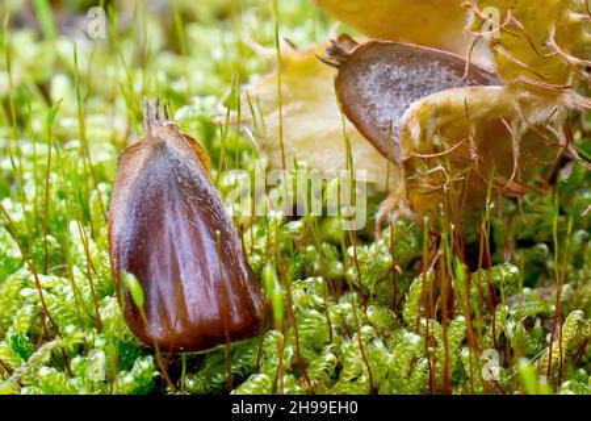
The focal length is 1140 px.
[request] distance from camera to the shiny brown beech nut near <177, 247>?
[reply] 2.7 in.
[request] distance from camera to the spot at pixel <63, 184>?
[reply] 3.4 in.
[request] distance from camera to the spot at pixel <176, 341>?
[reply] 2.7 in.
